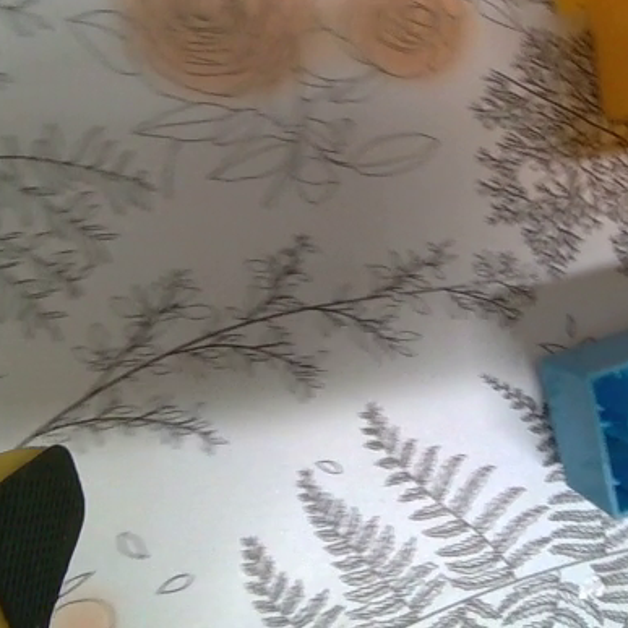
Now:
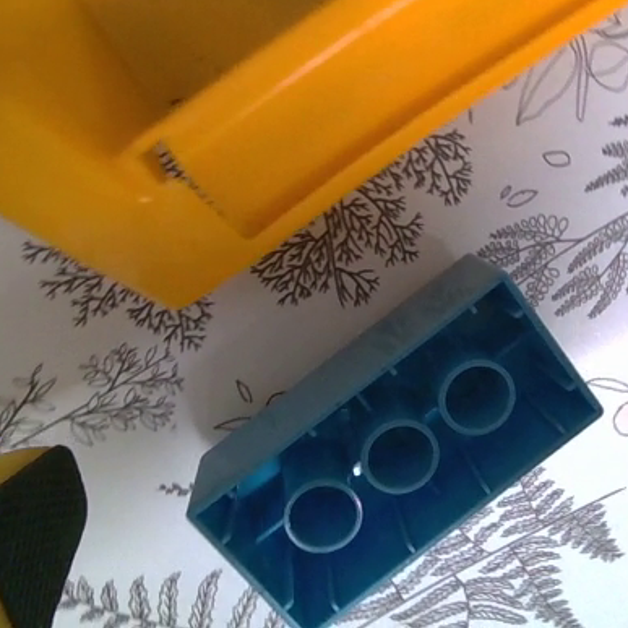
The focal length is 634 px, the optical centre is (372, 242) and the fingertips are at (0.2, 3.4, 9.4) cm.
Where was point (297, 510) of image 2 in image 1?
out of view
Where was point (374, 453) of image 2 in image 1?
out of view
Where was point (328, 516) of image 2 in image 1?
out of view
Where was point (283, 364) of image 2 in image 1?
[603, 317]
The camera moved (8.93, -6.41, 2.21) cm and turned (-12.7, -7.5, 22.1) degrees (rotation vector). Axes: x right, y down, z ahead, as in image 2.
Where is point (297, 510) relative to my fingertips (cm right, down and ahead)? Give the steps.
Same point in image 1: out of view, so can't triangulate
Depth by eye ~ 10.7 cm
Right of the camera = (x - centre x) * depth / focal length = (297 - 372) * 10.7 / 634 = -1.3 cm
Down from the camera = (y - centre y) * depth / focal length = (510 - 242) * 10.7 / 634 = 4.5 cm
From the fingertips = (right, down, depth) - fingertips = (-1.3, 4.5, 10.7) - (0.2, 3.4, 9.4) = (-1.5, 1.1, 1.3) cm
Would the fingertips close on that exact spot? maybe
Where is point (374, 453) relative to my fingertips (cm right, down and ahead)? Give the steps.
Same point in image 1: out of view, so can't triangulate
Depth by eye ~ 10.8 cm
Right of the camera = (x - centre x) * depth / focal length = (374 - 372) * 10.8 / 634 = 0.0 cm
Down from the camera = (y - centre y) * depth / focal length = (453 - 242) * 10.8 / 634 = 3.6 cm
From the fingertips = (right, down, depth) - fingertips = (0.0, 3.6, 10.8) - (0.2, 3.4, 9.4) = (-0.2, 0.2, 1.4) cm
Would the fingertips close on that exact spot? maybe
